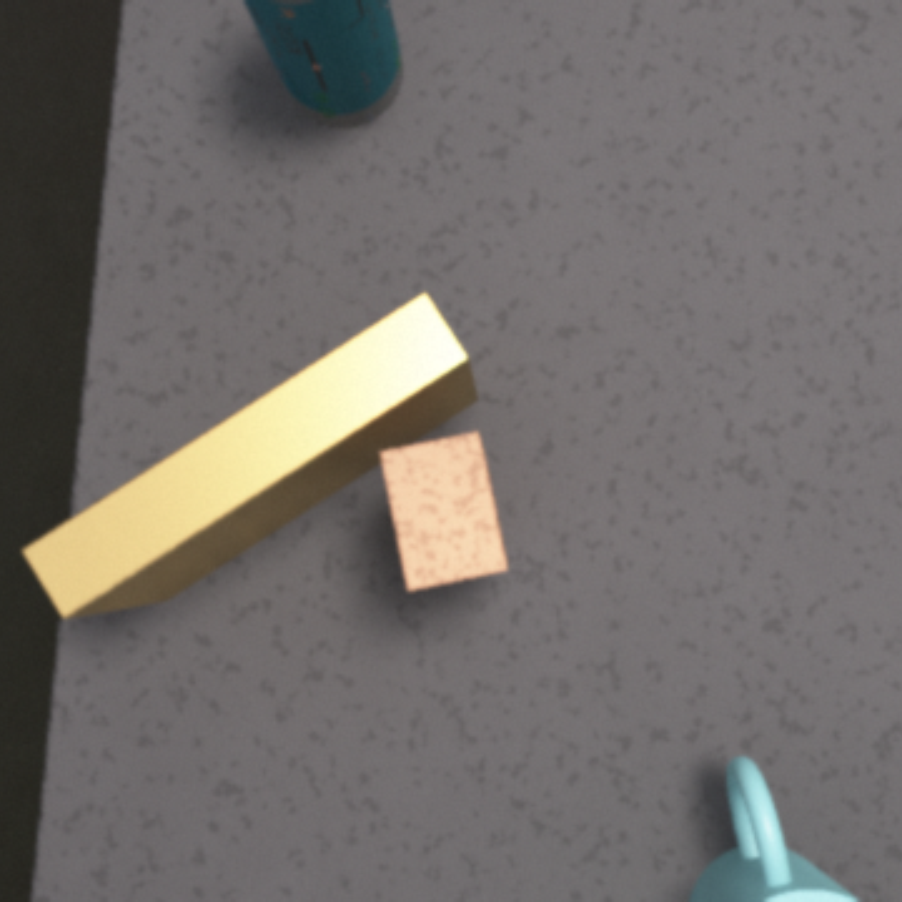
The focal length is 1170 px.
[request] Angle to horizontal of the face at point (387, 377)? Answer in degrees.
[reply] 0 degrees
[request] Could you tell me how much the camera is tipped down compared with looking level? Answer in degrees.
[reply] 85 degrees
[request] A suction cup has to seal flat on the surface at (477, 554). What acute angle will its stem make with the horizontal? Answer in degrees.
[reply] 90 degrees
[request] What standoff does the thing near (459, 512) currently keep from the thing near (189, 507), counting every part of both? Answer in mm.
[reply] 11 mm
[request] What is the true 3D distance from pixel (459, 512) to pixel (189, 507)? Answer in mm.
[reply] 91 mm
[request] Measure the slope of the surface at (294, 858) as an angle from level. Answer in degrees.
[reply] 0 degrees
